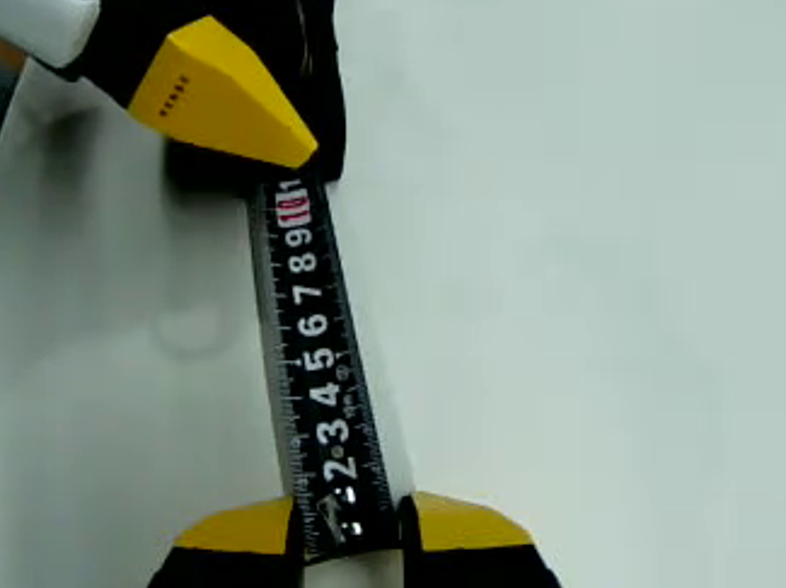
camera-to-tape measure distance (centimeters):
12
